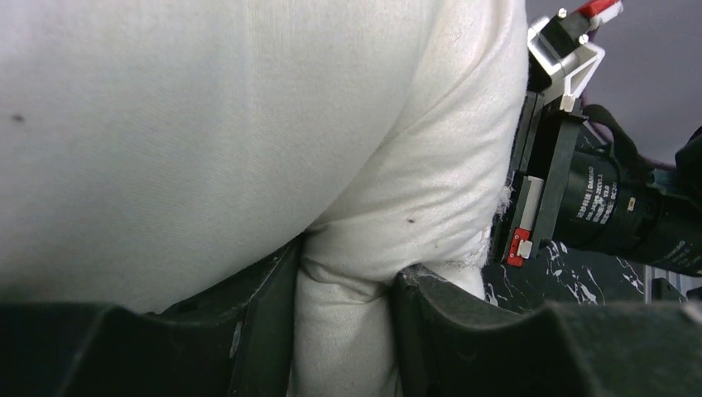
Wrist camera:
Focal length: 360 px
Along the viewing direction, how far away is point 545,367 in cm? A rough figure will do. around 3 centimetres
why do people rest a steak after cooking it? Resting helps the meat hold on to more of its juices when it's cut.
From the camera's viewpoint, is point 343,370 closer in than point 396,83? no
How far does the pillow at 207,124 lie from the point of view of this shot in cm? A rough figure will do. around 7 centimetres
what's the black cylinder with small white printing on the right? looks like a camera lens
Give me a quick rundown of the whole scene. A black gripper is pinching a big piece of soft white fabric, which fills most of the view. On the right there's black equipment with white lettering and red and white parts, above a dark surface with white streaks. The background at the top right is plain grey.
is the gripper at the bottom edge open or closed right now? It's mostly closed, with its fingers pinching what's between them.
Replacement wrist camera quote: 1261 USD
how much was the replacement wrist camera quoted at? 1261 USD
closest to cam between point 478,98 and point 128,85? point 128,85
